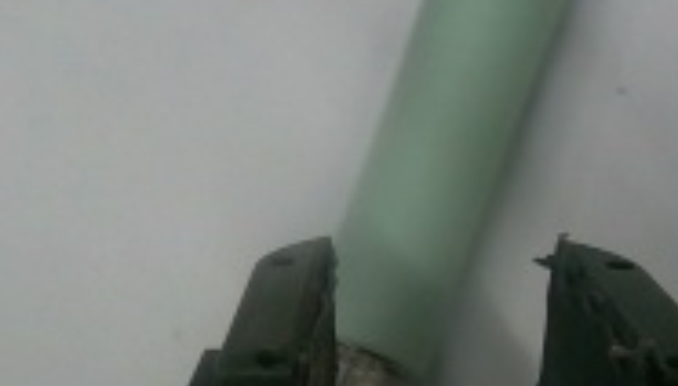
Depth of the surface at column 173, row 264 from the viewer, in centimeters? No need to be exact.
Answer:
16 cm
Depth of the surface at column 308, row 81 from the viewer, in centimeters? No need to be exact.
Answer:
17 cm
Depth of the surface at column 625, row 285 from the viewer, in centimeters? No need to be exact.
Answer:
9 cm
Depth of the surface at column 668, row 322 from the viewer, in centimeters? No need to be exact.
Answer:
8 cm
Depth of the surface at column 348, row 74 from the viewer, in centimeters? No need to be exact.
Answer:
16 cm
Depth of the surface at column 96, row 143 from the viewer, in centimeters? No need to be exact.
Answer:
17 cm
